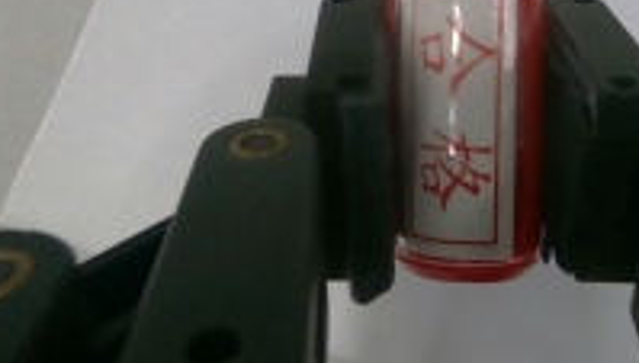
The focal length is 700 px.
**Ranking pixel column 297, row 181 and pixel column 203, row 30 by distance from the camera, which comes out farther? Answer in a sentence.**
Pixel column 203, row 30 is farther.

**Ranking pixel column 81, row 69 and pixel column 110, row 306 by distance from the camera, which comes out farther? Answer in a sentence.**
Pixel column 81, row 69 is farther.

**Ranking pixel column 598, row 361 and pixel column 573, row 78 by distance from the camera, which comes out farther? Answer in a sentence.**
Pixel column 598, row 361 is farther.

